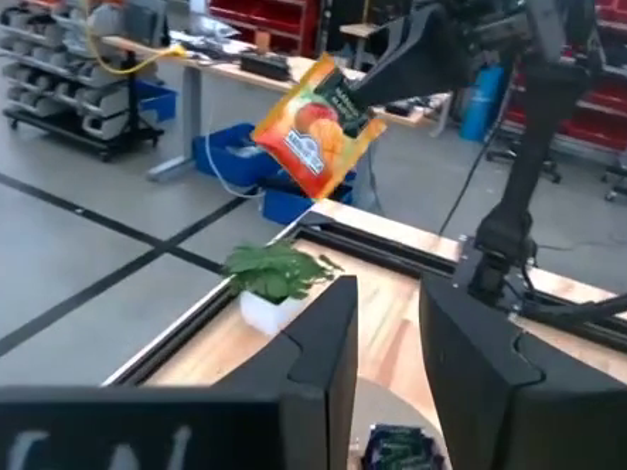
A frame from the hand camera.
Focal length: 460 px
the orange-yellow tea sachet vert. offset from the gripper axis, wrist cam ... up 0.008 meters
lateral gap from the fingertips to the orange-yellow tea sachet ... left 0.030 meters
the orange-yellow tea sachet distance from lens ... 0.299 meters
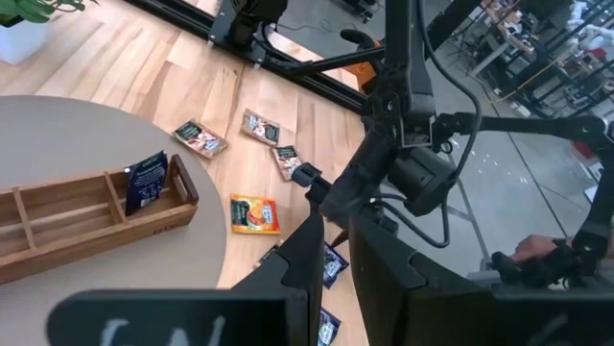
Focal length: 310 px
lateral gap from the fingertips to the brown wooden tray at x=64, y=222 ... left 0.283 meters
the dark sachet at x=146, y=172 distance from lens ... 0.362 meters
